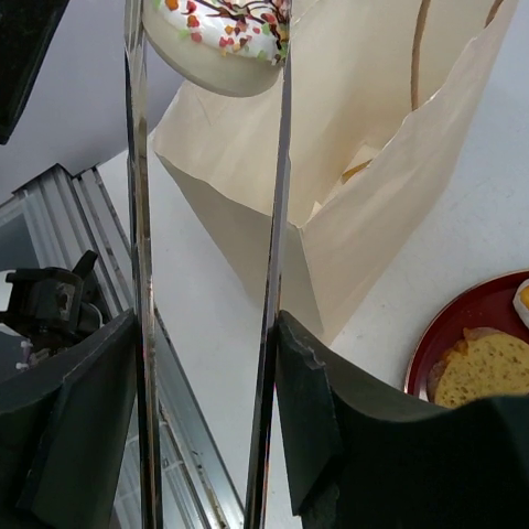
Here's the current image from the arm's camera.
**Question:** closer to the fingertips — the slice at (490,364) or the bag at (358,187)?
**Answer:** The bag

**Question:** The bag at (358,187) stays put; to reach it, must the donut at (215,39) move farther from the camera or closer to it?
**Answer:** Farther

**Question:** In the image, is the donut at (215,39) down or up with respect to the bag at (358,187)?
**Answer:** Up

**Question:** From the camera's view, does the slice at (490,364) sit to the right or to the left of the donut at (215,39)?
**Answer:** Right

